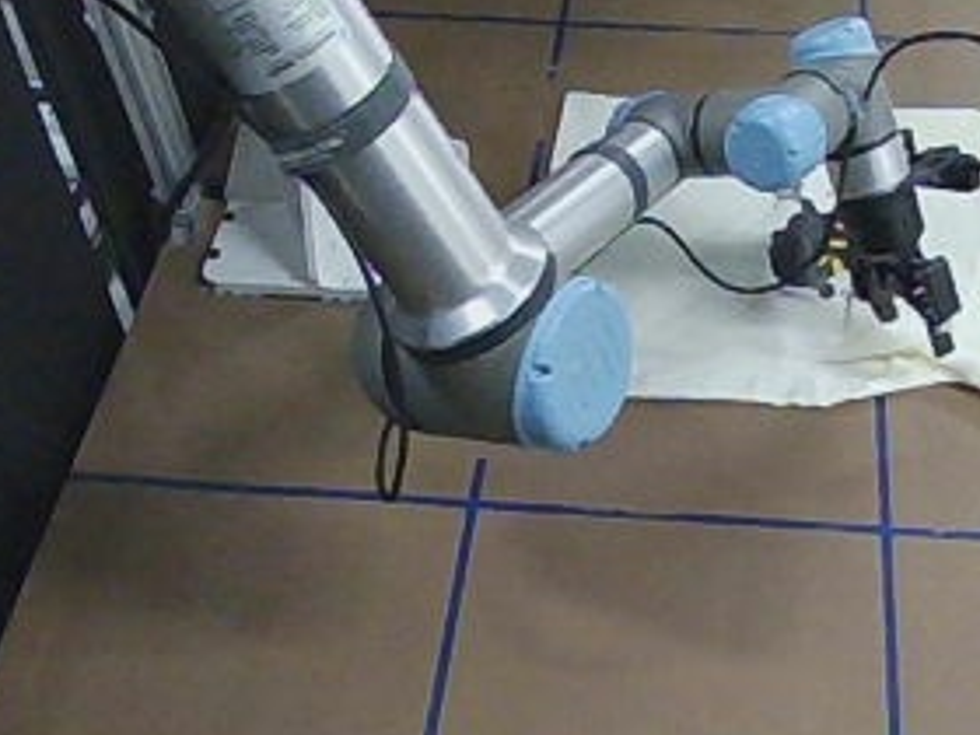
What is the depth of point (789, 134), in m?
1.071
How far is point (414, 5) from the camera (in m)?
1.724
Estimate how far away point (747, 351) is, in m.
1.366
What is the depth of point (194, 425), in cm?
130.5
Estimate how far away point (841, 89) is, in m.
1.122
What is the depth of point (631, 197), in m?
1.107
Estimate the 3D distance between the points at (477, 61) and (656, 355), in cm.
56.7
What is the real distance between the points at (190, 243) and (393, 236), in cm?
80.0
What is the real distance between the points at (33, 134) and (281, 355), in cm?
30.6
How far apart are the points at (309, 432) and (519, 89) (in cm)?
59.5
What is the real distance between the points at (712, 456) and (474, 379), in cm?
49.5
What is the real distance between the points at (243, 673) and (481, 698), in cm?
21.5
